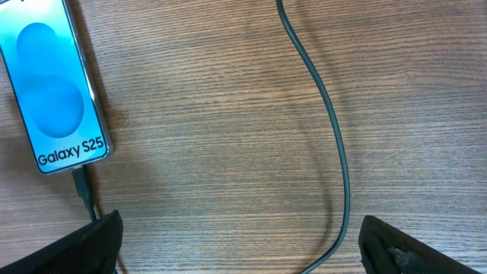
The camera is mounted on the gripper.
- left/right distance from the fingertips to the phone
Report lengths in meters. Roughly is fine. Tell me briefly.
- Just about 0.16 meters to the left.
- How far is the phone from where the picture was taken? Report lengths in meters. Roughly is fine. Answer in a sentence.
- The camera is 0.20 meters from the phone.
- Robot, how far up or down in your own frame do you need to shift to line up with the phone? Report lengths in meters. Roughly is fine. Answer in a sentence.
- Shift 0.05 meters up to line up.
